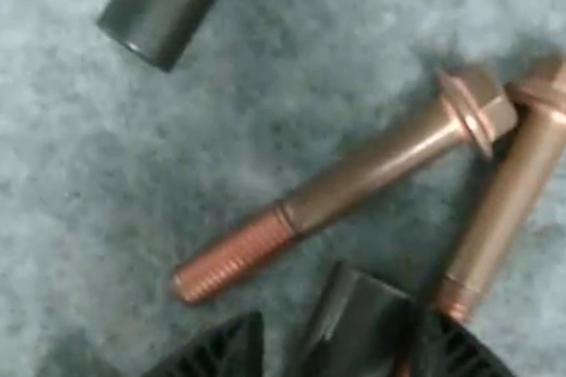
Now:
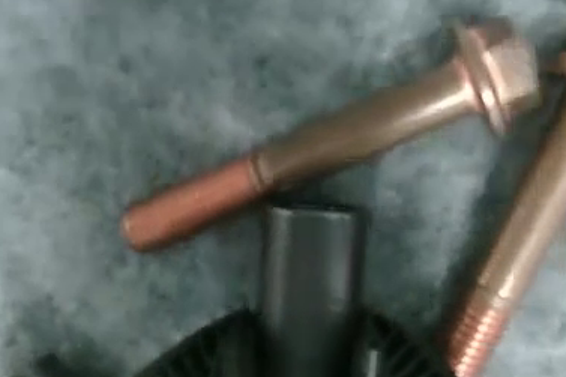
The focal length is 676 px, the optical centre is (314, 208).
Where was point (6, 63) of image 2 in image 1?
[62, 129]
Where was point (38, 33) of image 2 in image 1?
[90, 104]
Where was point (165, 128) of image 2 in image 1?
[193, 183]
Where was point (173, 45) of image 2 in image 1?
[203, 114]
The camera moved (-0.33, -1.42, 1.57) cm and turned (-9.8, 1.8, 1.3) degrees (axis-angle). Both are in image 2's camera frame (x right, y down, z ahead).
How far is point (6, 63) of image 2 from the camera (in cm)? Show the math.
Match in image 1: (62, 129)
Lens distortion: small
With the camera's turn undone = (62, 129) rotated by (9.8, -1.8, -1.3) degrees = (25, 13)
Disparity in y = 13 − 63 = -50 px
Pixels from centre = 13 − 208 = -195 px
Depth = (focal length × move down − pixels from centre × move ahead) / disparity = (676 × (-1.42) − (-195) × 1.57) / (-50) = (-959.92 − (-306.15)) / (-50) = -653.77 / (-50) = 13.1 cm
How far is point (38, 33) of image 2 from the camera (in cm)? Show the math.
Match in image 1: (90, 104)
Lens distortion: small
With the camera's turn undone = (90, 104) rotated by (9.8, -1.8, -1.3) degrees = (52, -15)
Disparity in y = -15 − 33 = -48 px
Pixels from centre = -15 − 208 = -223 px
Depth = (focal length × move down − pixels from centre × move ahead) / disparity = (676 × (-1.42) − (-223) × 1.57) / (-48) = (-959.92 − (-350.11)) / (-48) = -609.81 / (-48) = 12.7 cm
